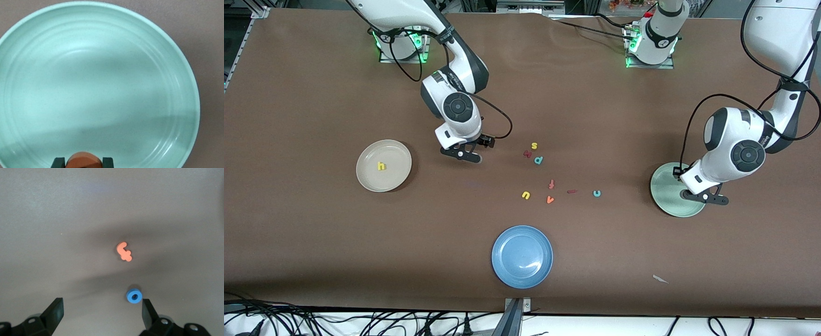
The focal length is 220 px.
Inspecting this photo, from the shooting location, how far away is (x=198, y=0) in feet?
0.632

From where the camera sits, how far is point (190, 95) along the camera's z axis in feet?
0.618

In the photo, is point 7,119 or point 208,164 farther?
point 208,164

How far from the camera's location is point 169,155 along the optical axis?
0.209 metres

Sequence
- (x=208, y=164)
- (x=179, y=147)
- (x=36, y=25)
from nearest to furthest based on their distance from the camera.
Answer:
(x=36, y=25) → (x=179, y=147) → (x=208, y=164)

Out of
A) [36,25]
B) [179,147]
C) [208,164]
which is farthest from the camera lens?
[208,164]

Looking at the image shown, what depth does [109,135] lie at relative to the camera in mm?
218

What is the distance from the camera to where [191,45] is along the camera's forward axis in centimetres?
20.2

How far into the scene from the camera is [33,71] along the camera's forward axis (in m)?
0.203

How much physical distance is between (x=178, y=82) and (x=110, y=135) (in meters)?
0.083

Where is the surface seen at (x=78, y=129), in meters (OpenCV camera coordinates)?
(-0.034, 0.045, 0.217)

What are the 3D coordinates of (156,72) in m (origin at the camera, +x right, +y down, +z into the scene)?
(0.039, -0.011, 0.199)

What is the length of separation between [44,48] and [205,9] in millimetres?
145

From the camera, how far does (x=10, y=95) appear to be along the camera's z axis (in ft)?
0.673

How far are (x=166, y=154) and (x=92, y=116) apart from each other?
0.260 ft

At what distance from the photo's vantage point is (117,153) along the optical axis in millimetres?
222

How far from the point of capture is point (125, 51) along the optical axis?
19.7 cm

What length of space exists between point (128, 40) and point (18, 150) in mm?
151

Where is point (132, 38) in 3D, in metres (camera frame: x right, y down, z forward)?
(0.017, -0.039, 0.190)

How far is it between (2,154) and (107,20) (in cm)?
16.1

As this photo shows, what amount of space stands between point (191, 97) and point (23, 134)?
16.3cm

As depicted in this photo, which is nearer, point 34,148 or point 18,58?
point 18,58

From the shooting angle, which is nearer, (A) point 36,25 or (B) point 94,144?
(A) point 36,25
